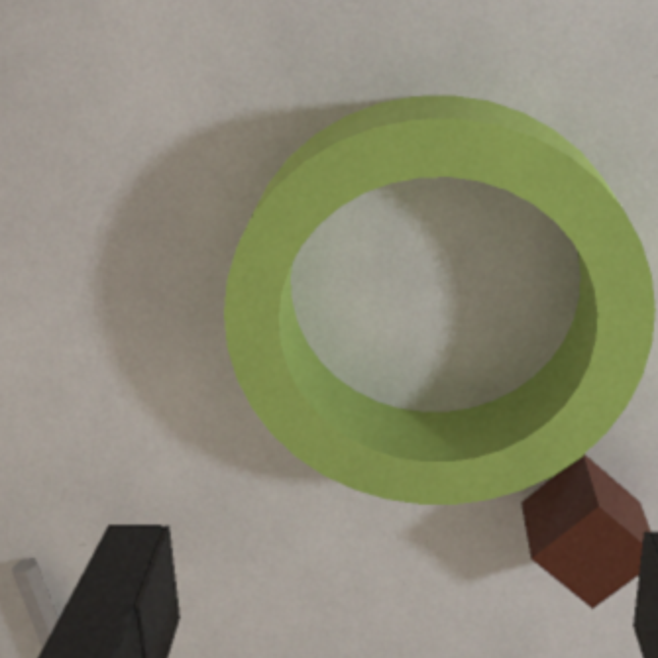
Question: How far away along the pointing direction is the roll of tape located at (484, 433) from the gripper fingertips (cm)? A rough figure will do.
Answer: 11 centimetres

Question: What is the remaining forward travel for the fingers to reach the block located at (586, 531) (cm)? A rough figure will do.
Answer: 10 centimetres

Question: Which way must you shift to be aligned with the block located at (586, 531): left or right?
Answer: right

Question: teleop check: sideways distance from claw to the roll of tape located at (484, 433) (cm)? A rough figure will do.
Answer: right by 2 centimetres

